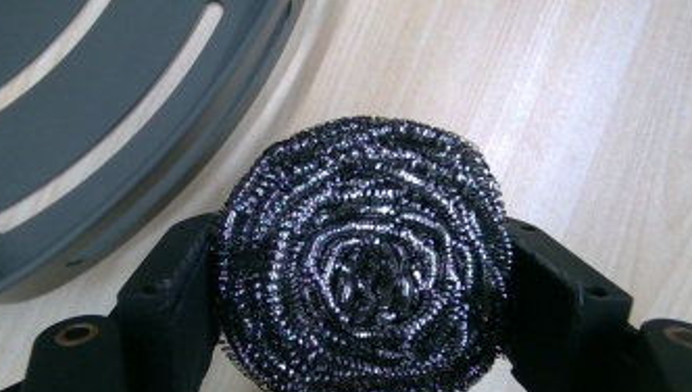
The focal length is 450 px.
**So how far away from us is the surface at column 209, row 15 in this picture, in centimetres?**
17.4 centimetres

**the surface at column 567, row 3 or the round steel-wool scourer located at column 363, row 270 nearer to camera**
the round steel-wool scourer located at column 363, row 270

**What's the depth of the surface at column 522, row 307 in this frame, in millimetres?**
87 millimetres

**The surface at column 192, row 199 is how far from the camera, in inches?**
6.5 inches

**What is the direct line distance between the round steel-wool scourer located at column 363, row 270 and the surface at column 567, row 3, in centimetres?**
16.5 centimetres

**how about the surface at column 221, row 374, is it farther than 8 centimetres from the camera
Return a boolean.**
true

